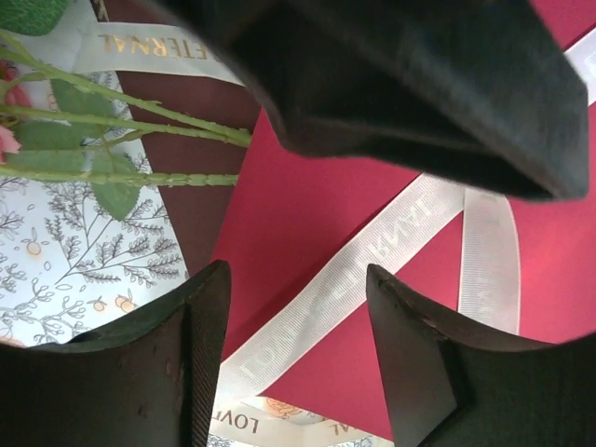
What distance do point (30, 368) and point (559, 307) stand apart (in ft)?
0.638

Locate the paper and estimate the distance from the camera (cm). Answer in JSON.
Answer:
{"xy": [307, 196], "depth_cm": 15.9}

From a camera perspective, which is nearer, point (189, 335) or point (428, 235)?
point (189, 335)

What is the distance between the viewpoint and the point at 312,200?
15.9 centimetres

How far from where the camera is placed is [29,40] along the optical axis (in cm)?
18.9

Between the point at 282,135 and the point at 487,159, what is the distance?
4.7cm

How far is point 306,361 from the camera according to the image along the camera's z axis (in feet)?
0.546

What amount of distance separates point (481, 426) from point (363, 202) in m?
0.108

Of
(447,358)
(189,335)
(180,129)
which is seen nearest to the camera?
(447,358)

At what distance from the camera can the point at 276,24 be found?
0.170 feet

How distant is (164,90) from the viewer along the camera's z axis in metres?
0.194

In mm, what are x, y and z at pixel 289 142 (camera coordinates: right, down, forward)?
(-1, -22, 96)

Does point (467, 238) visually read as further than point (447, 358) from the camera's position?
Yes

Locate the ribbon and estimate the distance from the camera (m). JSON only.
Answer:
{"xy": [373, 251], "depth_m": 0.162}

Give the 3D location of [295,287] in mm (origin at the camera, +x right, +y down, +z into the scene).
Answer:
(1, 29, 165)

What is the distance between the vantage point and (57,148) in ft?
0.683

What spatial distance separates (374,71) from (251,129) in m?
0.140

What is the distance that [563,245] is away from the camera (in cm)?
15.8

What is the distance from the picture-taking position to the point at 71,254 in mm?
234
